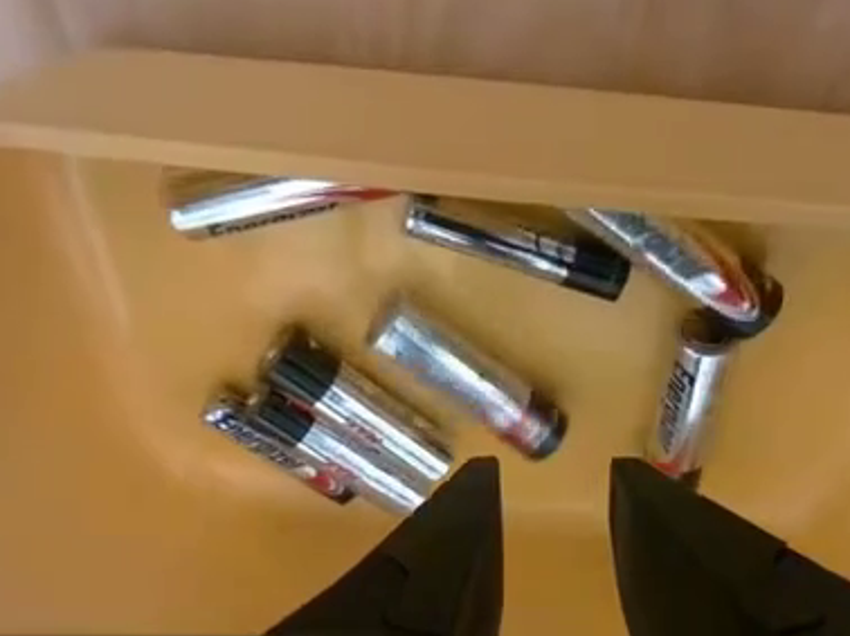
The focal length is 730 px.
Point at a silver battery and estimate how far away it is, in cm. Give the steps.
Pixel: (223, 416)
Edge pixels: (211, 401), (354, 490)
Size in pixels = √((354 − 211)² + (490 − 401)²) = 168 px
Physical size ≈ 4.1 cm
Depth = focal length × physical size ÷ size in pixels = 730 × 4.1 ÷ 168 = 17.8 cm
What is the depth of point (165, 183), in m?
0.138
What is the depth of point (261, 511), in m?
0.196
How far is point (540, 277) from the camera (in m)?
0.142
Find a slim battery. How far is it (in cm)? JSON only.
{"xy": [243, 205], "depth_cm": 13.2}
